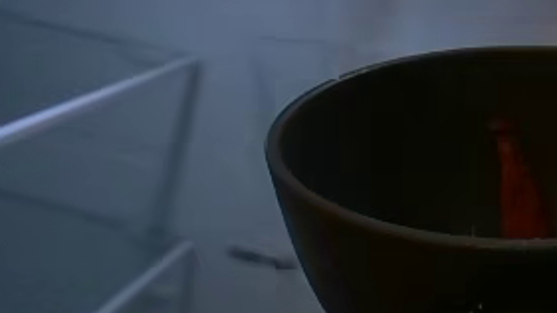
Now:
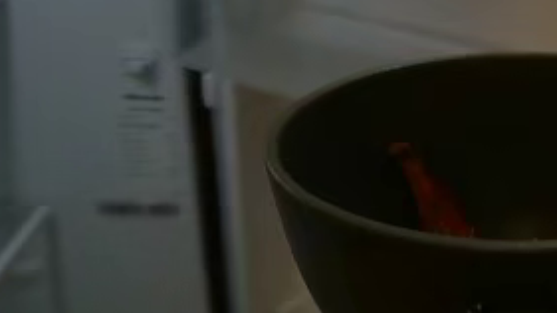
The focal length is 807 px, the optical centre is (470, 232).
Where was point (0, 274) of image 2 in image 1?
[138, 292]
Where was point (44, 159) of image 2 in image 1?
[198, 202]
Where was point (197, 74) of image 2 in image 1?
hidden
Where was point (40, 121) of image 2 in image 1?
[202, 170]
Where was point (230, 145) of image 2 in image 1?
hidden
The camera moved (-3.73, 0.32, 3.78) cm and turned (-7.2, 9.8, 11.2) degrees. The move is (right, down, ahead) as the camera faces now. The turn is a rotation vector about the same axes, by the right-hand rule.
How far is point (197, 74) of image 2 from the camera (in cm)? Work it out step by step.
Match in image 1: hidden, so can't triangulate
Depth by eye: about 58.2 cm
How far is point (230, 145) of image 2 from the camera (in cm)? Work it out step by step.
Match in image 1: hidden, so can't triangulate
Depth by eye: about 61.2 cm
